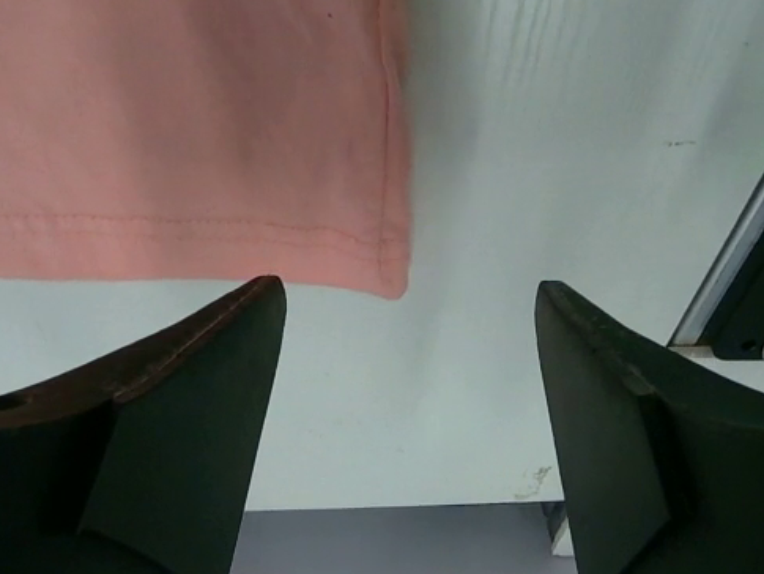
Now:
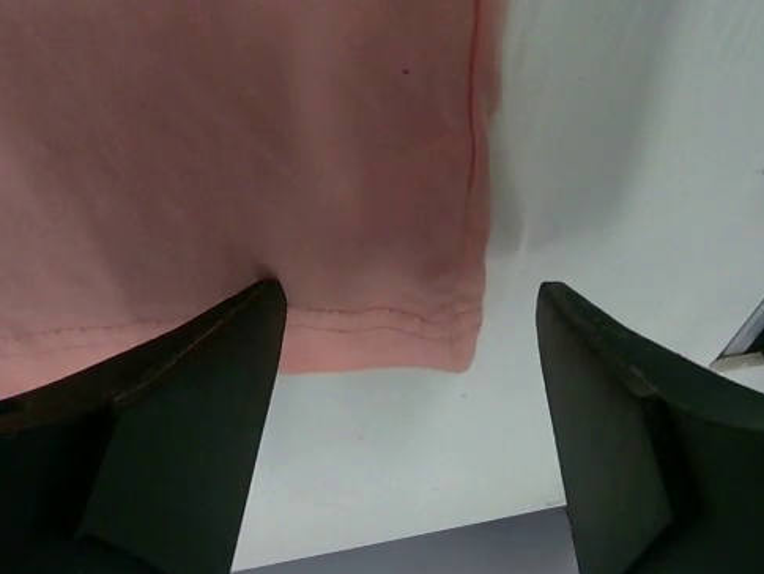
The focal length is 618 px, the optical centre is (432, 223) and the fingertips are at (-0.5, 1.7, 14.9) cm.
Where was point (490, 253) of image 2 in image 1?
[413, 186]
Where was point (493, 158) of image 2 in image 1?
[410, 100]
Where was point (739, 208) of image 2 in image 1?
[654, 178]
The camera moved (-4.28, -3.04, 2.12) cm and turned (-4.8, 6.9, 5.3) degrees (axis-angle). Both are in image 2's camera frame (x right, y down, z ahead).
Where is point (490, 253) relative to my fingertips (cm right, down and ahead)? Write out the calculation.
Match in image 1: (413, 186)
Lens distortion: small
With the camera's turn undone = (413, 186) rotated by (4.8, -6.9, -5.3) degrees = (332, 138)
Parallax in x = 332 − 490 = -158 px
Pixels from centre = 332 − 432 = -100 px
Depth = (focal length × move right − pixels from centre × move ahead) / parallax = (618 × (-4.28) − (-100) × 2.12) / (-158) = (-2645.04 − (-212)) / (-158) = -2433.04 / (-158) = 15.4 cm
Right of the camera = (x − centre x) × depth / focal length = (490 − 432) × 15.4 / 618 = 1.4 cm
Down from the camera = (y − centre y) × depth / focal length = (253 − 223) × 15.4 / 618 = 0.7 cm
Offset = (right, down, depth) − fingertips = (1.4, 0.7, 15.4) − (-0.5, 1.7, 14.9) = (1.9, -1.0, 0.5) cm
Between the fingers? maybe
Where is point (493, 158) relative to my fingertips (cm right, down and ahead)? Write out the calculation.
Match in image 1: (410, 100)
Lens distortion: small
With the camera's turn undone = (410, 100) rotated by (4.8, -6.9, -5.3) degrees = (319, 49)
Parallax in x = 319 − 493 = -174 px
Pixels from centre = 319 − 432 = -113 px
Depth = (focal length × move right − pixels from centre × move ahead) / parallax = (618 × (-4.28) − (-113) × 2.12) / (-174) = (-2645.04 − (-239.56)) / (-174) = -2405.48 / (-174) = 13.8 cm
Right of the camera = (x − centre x) × depth / focal length = (493 − 432) × 13.8 / 618 = 1.4 cm
Down from the camera = (y − centre y) × depth / focal length = (158 − 223) × 13.8 / 618 = -1.5 cm
Offset = (right, down, depth) − fingertips = (1.4, -1.5, 13.8) − (-0.5, 1.7, 14.9) = (1.9, -3.2, -1.1) cm
Between the fingers? no
